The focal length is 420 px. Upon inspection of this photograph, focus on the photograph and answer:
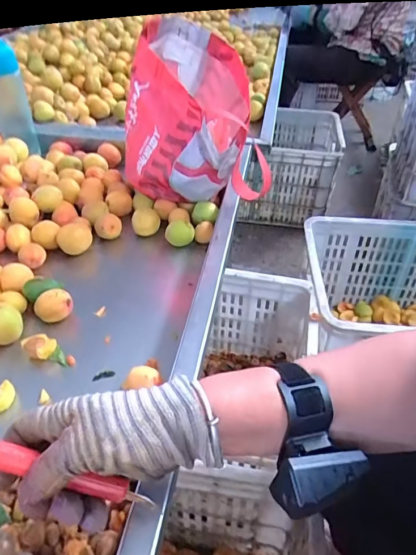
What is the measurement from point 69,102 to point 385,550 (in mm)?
1027

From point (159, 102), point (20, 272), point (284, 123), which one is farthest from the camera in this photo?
point (284, 123)

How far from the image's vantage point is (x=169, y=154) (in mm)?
638

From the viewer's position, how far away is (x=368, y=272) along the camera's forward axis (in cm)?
100.7

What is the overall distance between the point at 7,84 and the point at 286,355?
773 mm

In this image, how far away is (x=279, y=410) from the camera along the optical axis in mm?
294

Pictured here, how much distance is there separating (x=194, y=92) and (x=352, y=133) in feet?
3.46

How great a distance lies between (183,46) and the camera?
0.65 metres

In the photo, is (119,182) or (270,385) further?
(119,182)

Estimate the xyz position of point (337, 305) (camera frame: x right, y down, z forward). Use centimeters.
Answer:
(33.2, 7.1, 106.8)

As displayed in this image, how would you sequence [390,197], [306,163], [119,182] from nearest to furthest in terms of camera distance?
1. [119,182]
2. [390,197]
3. [306,163]

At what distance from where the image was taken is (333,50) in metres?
1.21

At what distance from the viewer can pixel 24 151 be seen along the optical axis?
0.80 meters

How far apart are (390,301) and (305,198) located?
1.356ft

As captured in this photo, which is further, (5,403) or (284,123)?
(284,123)

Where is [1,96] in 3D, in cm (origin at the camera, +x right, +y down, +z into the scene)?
(-39.7, -34.6, 79.9)

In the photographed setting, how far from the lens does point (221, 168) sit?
0.60 metres

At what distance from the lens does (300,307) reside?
807mm

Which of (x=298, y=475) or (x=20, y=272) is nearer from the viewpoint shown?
(x=298, y=475)

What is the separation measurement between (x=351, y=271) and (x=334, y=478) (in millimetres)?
787

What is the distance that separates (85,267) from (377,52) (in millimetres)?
1082

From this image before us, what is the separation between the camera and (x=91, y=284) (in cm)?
61.2

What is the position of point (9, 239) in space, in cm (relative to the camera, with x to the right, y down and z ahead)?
(-30.0, -5.8, 62.9)
